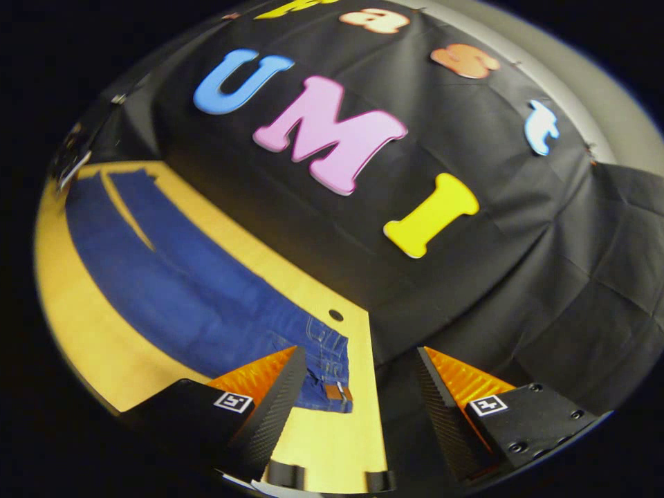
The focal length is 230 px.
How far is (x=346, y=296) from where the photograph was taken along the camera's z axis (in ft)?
2.543

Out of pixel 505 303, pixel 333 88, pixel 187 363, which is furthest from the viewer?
pixel 505 303

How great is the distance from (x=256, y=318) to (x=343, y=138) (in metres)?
0.524

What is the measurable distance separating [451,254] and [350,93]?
61.5cm

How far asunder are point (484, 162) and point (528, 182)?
0.199 metres

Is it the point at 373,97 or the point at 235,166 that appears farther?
the point at 235,166

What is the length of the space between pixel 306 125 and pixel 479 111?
0.505 m

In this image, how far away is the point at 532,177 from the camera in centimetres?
48.2

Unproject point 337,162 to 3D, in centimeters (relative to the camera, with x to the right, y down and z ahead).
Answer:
(0.9, -25.8, 54.7)

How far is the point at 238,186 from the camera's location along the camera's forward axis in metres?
0.616

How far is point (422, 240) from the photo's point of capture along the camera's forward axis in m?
0.624

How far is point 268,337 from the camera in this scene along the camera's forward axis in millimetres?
404

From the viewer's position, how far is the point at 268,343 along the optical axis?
0.390m

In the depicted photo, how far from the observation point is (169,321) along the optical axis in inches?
10.39

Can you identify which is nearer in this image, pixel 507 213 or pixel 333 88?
pixel 333 88

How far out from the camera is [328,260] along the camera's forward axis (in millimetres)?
710

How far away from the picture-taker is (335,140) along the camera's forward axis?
517mm

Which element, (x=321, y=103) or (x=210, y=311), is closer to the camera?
(x=210, y=311)

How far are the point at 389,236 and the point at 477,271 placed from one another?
0.334 metres

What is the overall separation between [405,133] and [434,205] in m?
0.245

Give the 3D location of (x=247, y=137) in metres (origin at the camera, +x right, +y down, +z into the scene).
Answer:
(-0.244, -0.353, 0.527)

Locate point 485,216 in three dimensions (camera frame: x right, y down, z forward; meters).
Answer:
(0.469, -0.120, 0.565)

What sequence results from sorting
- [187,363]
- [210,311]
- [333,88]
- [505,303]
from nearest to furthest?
[187,363]
[210,311]
[333,88]
[505,303]
